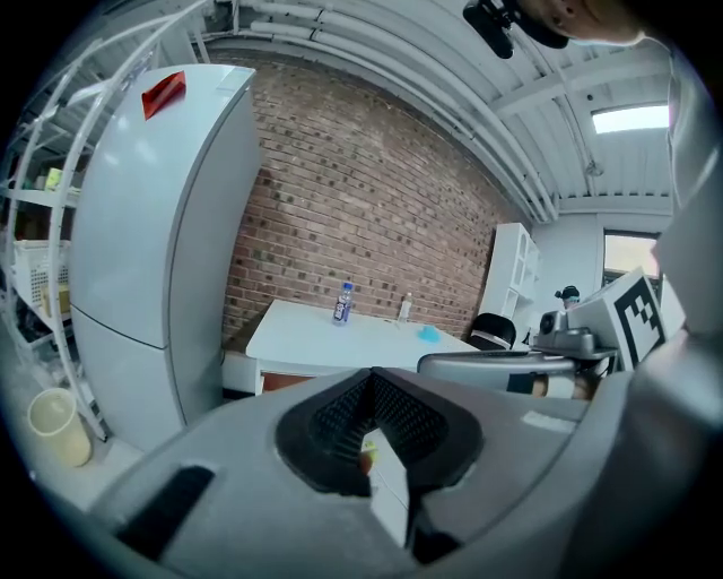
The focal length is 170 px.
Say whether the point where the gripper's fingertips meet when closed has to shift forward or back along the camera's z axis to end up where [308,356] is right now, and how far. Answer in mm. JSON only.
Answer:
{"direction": "forward", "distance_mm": 355}

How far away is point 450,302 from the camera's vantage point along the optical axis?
1.45m

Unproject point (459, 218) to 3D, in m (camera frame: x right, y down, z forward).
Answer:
(0.828, -0.588, 1.354)

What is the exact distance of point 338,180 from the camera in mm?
941

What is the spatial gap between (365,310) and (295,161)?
103.3 cm

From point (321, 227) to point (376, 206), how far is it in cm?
39.0

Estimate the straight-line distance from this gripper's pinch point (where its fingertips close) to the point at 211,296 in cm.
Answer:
83.7

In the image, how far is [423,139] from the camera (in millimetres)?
1103

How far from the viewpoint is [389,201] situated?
1.09 metres

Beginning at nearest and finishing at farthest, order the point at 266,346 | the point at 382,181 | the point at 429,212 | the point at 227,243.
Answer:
the point at 266,346
the point at 227,243
the point at 382,181
the point at 429,212

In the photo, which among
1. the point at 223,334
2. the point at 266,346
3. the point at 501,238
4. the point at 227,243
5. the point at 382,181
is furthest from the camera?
the point at 501,238

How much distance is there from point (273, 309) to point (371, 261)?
25.46 inches

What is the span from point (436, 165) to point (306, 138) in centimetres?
101.6

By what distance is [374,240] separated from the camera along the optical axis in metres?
1.09

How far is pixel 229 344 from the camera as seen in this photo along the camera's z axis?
835 millimetres

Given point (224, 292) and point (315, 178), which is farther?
point (315, 178)

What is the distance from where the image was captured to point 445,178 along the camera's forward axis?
1237mm

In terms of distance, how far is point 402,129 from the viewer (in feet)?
3.37

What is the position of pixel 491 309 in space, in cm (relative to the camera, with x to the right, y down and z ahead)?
(123.2, 23.9, 144.4)

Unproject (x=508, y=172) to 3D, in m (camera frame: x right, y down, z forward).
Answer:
(1.566, -1.234, 1.336)

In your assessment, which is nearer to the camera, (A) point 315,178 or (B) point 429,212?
(A) point 315,178

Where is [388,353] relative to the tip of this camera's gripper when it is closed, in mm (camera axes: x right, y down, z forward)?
(79, 216, 530)

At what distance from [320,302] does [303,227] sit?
1.483ft

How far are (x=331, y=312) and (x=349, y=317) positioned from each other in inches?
4.35

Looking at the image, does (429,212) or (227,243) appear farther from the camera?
(429,212)

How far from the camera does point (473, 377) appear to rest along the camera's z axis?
0.294ft

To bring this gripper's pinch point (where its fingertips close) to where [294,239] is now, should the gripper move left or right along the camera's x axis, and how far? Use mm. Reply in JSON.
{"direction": "left", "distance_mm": 413}
